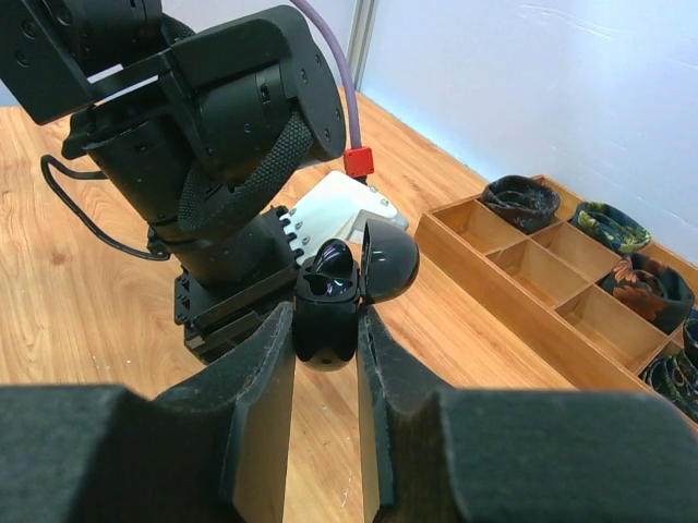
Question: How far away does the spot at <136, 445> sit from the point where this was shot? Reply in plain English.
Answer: 4.0 cm from the camera.

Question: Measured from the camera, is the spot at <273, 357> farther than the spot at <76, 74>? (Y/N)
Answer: N

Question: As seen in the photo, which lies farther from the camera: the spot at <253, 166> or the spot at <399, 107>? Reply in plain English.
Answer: The spot at <399, 107> is the more distant one.

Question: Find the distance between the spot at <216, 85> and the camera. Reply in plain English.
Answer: 18.0 cm, roughly.

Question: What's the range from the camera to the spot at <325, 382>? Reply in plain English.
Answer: Depth: 35.3 cm.

